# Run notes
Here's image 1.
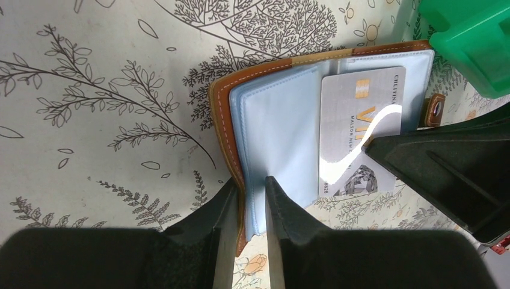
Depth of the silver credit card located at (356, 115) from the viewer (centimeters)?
16.0 centimeters
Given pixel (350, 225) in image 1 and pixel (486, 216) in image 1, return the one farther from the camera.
Pixel (350, 225) in image 1
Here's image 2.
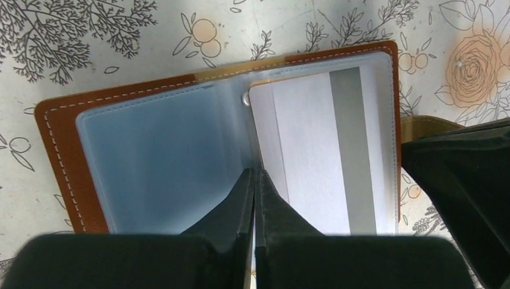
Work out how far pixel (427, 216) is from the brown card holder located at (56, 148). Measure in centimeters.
20.3 centimeters
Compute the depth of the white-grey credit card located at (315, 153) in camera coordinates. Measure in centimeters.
16.0 centimeters
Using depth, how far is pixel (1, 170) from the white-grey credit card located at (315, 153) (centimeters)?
13.4 centimeters
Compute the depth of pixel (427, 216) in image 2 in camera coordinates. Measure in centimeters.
19.7 centimeters
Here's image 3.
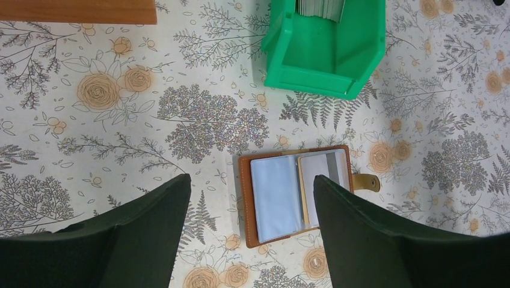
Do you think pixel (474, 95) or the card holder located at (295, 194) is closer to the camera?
The card holder located at (295, 194)
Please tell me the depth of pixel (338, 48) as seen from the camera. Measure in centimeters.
34.8 centimeters
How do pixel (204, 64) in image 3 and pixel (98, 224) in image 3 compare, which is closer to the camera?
Pixel (98, 224) in image 3
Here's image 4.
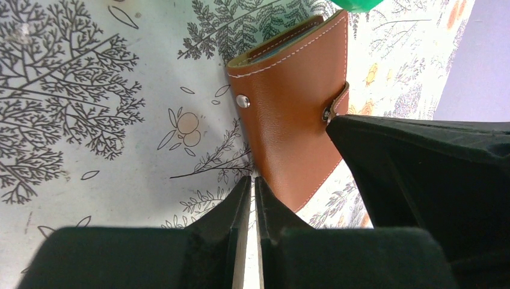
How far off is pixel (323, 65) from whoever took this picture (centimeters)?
13.4 centimeters
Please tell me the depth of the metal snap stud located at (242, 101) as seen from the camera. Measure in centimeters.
11.6 centimeters
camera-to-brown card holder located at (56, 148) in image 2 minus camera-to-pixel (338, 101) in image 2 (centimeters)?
-3.1 centimeters
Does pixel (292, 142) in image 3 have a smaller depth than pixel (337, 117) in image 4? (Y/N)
N
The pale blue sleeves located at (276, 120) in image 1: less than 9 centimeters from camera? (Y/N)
N
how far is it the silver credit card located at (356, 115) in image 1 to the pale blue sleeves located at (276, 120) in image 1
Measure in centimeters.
5.9 centimeters
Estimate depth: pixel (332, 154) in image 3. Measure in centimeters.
32.9 centimeters
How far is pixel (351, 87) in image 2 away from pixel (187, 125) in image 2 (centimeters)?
8.2 centimeters
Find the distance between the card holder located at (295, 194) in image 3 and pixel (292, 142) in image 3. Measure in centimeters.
6.6 centimeters
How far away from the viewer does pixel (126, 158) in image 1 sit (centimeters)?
11.5 centimeters
